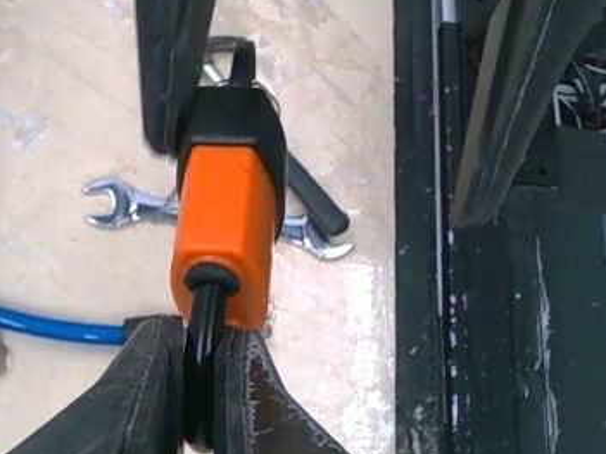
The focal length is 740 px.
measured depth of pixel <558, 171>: 54.1cm
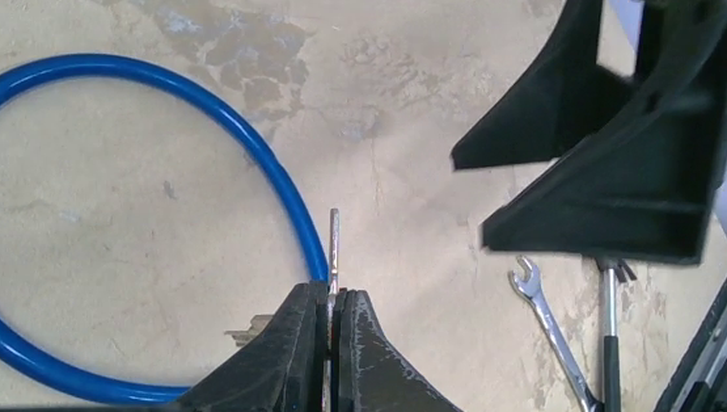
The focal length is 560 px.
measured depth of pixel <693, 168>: 20.7cm
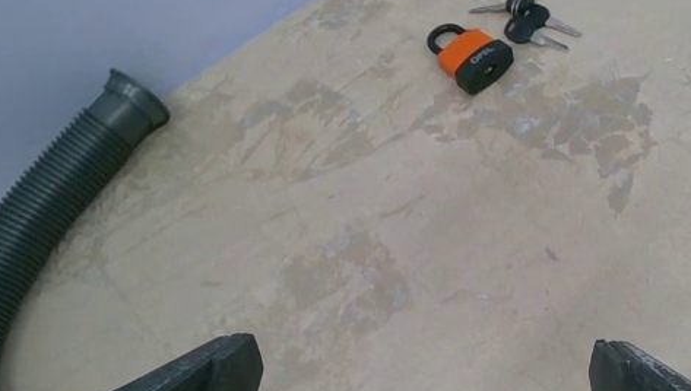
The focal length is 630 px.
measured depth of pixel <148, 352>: 45.1cm
